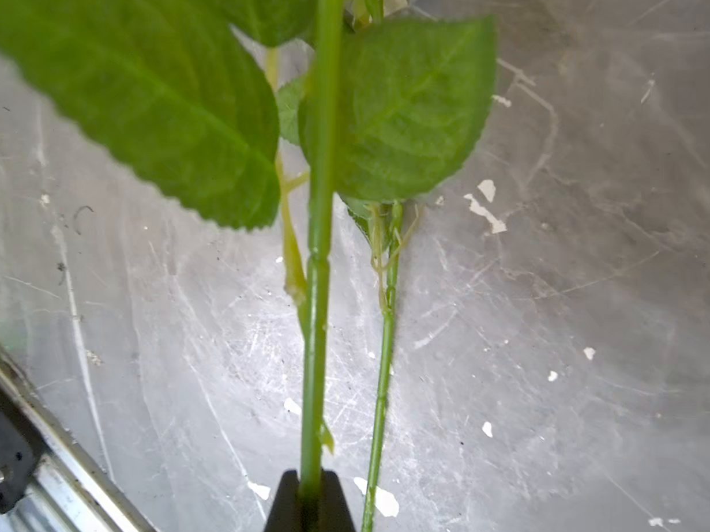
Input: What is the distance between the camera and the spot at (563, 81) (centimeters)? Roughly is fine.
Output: I'd estimate 19 cm.
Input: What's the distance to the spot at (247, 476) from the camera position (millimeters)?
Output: Looks like 228 mm.
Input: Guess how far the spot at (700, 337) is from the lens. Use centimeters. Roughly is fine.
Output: The spot at (700, 337) sits about 18 cm away.
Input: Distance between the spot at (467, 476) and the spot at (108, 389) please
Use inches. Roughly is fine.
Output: Best guess: 9 in.
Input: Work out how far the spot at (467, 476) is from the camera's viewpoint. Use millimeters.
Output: Estimated at 203 mm.
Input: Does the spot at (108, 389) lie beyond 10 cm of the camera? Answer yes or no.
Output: Yes
